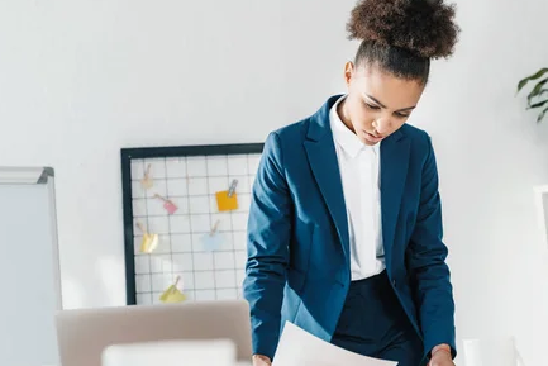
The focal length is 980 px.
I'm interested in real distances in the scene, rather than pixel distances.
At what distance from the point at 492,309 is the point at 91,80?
1668 mm

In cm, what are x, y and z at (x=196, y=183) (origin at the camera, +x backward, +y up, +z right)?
(-348, 0, -27)

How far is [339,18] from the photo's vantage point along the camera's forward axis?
3640 mm

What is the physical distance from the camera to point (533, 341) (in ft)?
11.7

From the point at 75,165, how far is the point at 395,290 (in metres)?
1.69

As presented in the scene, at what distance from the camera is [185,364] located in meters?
0.68

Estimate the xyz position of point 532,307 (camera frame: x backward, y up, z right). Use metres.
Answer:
(-3.60, -0.46, 0.95)

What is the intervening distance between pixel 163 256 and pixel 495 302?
3.99 feet

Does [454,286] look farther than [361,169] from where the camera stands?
Yes

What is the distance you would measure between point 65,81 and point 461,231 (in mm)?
1531

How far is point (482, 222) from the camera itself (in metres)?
3.61

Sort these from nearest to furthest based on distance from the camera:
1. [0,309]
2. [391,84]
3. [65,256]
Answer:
[391,84]
[0,309]
[65,256]

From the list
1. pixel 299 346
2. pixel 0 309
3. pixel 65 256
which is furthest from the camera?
pixel 65 256

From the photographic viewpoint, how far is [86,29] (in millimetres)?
3480

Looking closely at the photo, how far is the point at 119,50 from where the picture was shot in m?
3.49

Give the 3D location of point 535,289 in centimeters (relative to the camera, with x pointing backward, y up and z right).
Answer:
(-361, -39, 97)

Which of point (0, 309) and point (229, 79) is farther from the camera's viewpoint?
point (229, 79)

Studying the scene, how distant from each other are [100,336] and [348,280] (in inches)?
28.7

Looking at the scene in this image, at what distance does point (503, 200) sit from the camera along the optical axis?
3630 millimetres

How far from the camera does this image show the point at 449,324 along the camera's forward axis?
2041mm

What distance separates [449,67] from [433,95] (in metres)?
0.13

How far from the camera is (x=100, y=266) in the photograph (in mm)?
3394

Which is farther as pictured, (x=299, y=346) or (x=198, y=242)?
(x=198, y=242)
